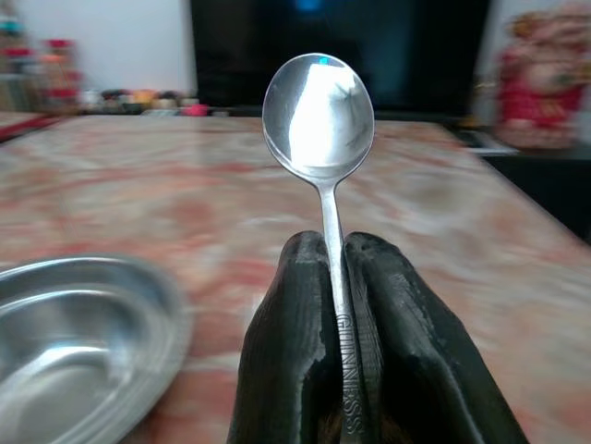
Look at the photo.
(1) Okay, the steel spoon at (320, 121) versus the spot at (548, 430): which one's closer to the camera?
A) the steel spoon at (320, 121)
B) the spot at (548, 430)
Solution: A)
(2) what depth is the steel bowl at (65, 343) at
A) 4in
B) 2in
C) 8in
D) 18in
Solution: C)
(3) Does the camera see the spot at (378, 261) at a greater distance than the spot at (537, 310)?
A) No
B) Yes
Solution: A)
(4) Of the two, the spot at (45, 387) and the spot at (368, 356), which is closest to the camera?
A) the spot at (368, 356)
B) the spot at (45, 387)
Solution: A)
(5) Which sits further from the lens, the spot at (373, 245) or the spot at (261, 241)?
A) the spot at (261, 241)
B) the spot at (373, 245)
Solution: A)
(6) If you measured straight from the steel bowl at (65, 343) to the steel spoon at (320, 121) with a ruler, what would you get?
A) 13in
B) 5in
C) 8in
Solution: C)
